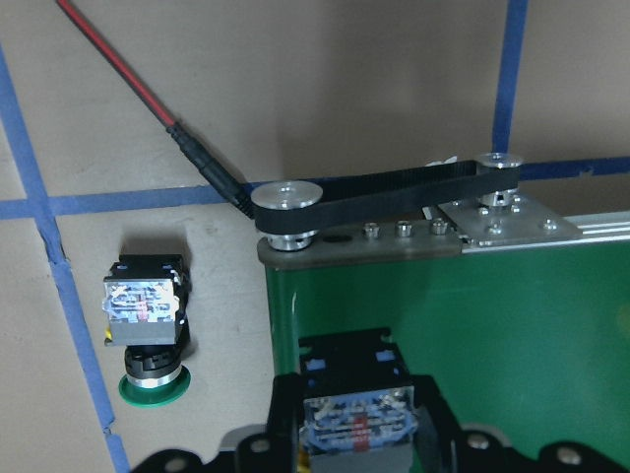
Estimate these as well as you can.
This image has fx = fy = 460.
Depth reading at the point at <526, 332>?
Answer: 207 millimetres
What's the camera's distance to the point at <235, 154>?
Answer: 230 millimetres
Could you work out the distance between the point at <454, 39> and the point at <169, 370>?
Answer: 224 millimetres
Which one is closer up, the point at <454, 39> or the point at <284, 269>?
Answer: the point at <284, 269>
